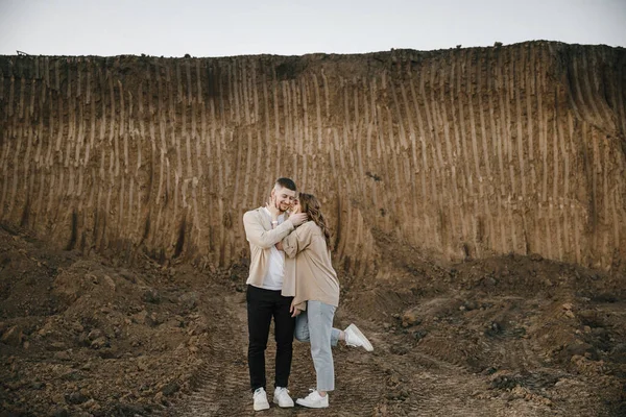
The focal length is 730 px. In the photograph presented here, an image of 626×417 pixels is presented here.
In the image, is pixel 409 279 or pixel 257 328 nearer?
pixel 257 328

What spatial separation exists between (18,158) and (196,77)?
3.72m

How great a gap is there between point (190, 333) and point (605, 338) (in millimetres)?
5012

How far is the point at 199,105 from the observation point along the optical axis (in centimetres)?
1430

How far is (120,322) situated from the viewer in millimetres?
9203

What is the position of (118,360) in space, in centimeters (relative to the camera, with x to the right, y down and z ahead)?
(-211, 165, 787)

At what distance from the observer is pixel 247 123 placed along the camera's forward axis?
1420 cm

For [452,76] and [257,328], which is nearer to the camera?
[257,328]

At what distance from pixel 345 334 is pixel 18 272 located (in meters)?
6.12

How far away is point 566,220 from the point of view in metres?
13.3

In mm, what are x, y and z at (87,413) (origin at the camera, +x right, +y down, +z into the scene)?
(-1753, 1591, 5633)

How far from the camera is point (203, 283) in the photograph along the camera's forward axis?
1250 cm

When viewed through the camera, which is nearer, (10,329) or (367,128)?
(10,329)

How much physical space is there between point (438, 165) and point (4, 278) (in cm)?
789

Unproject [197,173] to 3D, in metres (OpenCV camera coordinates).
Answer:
(-2.19, -0.66, 13.80)

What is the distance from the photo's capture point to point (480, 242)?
1337cm

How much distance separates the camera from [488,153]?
1387 cm

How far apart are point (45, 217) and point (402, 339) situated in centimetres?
730

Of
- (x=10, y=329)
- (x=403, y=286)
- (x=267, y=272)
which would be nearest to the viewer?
(x=267, y=272)

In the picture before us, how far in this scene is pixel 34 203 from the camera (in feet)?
43.9

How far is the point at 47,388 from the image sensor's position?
20.7 feet

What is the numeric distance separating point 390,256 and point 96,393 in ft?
24.4

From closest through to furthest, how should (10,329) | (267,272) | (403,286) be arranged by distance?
(267,272)
(10,329)
(403,286)
